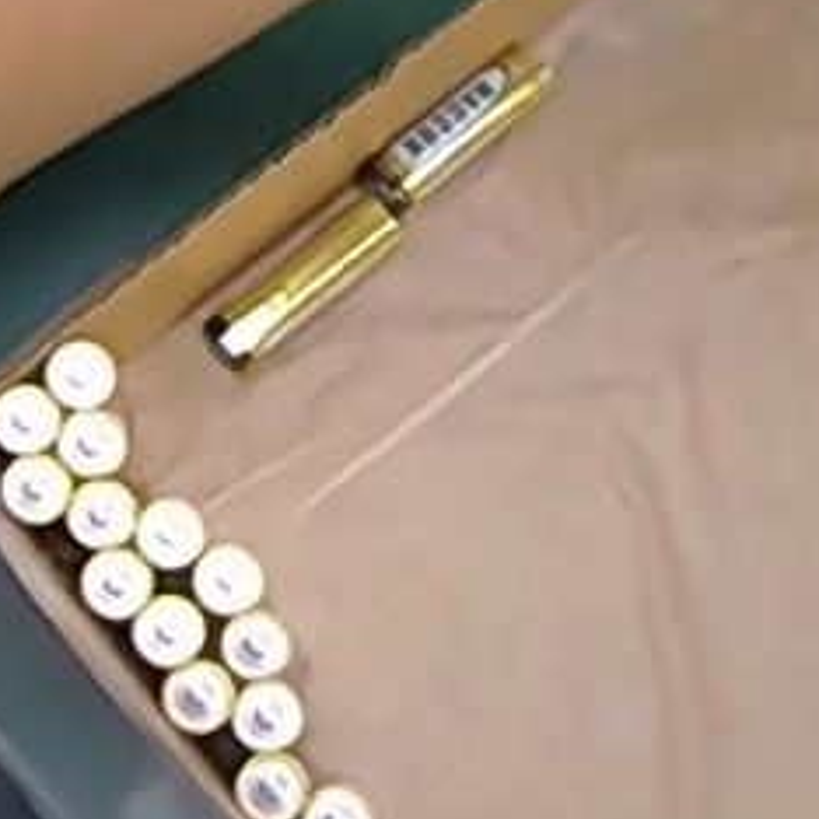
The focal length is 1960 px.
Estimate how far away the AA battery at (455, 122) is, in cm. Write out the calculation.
Endpoints: (376, 195), (542, 60)
Actual span ≈ 4.8 cm
Span in the image = √((542 - 376)² + (195 - 60)²) = 214 px
Distance = focal length × actual span / span in the image = 1960 × 4.8 / 214 = 44.0 cm
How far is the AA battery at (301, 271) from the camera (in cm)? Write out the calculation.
Endpoints: (215, 356), (390, 208)
Actual span ≈ 5.1 cm
Span in the image = √((390 - 215)² + (356 - 208)²) = 229 px
Distance = focal length × actual span / span in the image = 1960 × 5.1 / 229 = 43.7 cm
